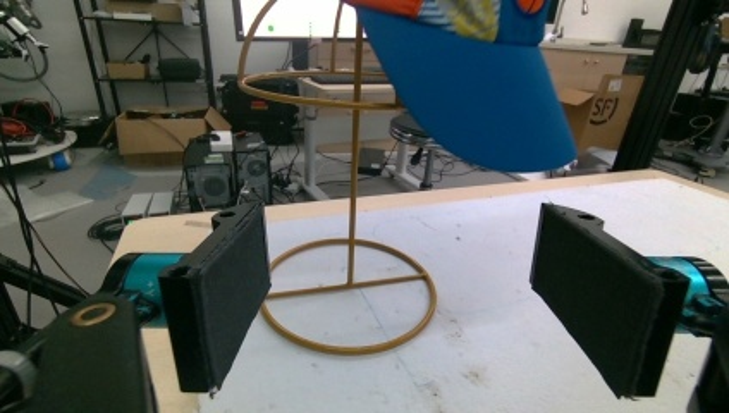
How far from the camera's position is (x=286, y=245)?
16.13 inches

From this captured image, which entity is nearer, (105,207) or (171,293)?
(171,293)

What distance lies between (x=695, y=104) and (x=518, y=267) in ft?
13.483

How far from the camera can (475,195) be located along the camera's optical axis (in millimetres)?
571

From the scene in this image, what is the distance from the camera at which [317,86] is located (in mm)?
1472

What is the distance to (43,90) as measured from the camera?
2.611m

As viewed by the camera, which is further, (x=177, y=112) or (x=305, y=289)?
(x=177, y=112)

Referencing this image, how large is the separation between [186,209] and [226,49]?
67.64 inches

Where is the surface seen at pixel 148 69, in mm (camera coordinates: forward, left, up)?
(2679, 1563, 990)

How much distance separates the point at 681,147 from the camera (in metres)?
3.279

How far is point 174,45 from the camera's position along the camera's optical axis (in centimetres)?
282.3

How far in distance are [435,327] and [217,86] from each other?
2.947 metres

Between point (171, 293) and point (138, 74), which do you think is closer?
point (171, 293)

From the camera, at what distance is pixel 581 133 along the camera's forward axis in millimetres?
2959

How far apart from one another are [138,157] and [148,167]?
9.6 cm

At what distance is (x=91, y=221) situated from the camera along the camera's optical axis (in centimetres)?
174.8

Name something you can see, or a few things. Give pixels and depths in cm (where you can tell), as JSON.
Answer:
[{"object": "stand", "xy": [351, 214]}, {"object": "cap", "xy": [471, 95], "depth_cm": 16.7}]

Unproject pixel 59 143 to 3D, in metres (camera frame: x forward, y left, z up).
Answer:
(2.316, 1.912, 0.394)
